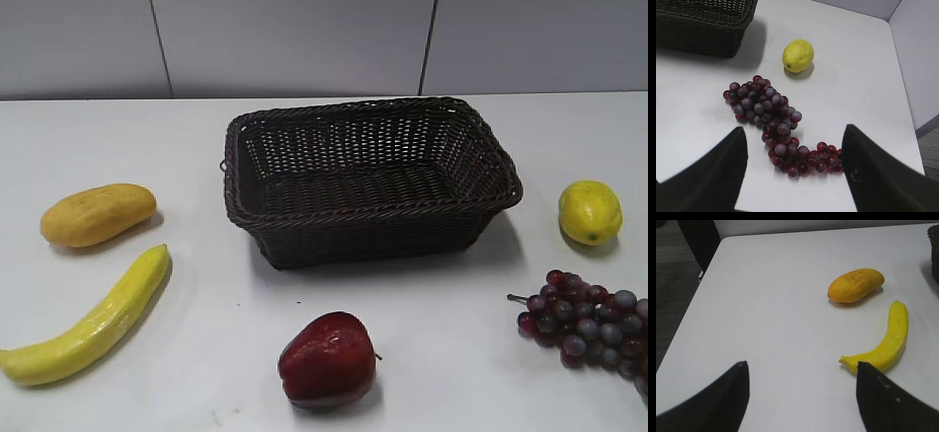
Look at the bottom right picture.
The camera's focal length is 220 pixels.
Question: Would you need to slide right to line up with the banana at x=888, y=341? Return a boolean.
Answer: True

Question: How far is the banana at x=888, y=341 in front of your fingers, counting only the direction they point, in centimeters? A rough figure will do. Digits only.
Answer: 21

